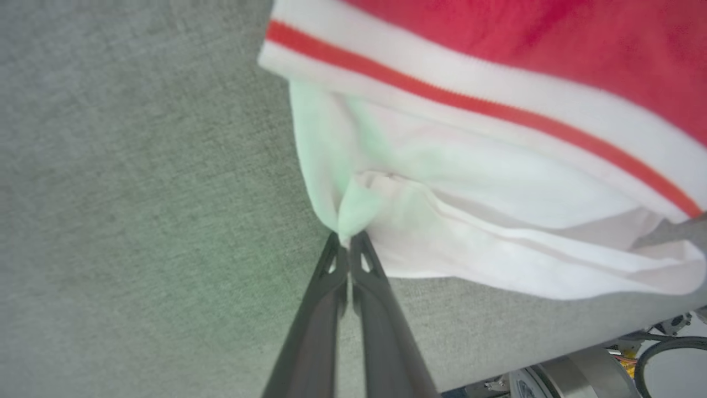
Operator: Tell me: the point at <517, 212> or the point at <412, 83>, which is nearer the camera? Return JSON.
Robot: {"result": "point at <412, 83>"}
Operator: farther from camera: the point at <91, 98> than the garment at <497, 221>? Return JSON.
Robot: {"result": false}
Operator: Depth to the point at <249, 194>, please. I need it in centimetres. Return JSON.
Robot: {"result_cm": 9}
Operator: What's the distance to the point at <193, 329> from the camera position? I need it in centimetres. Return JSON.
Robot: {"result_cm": 11}
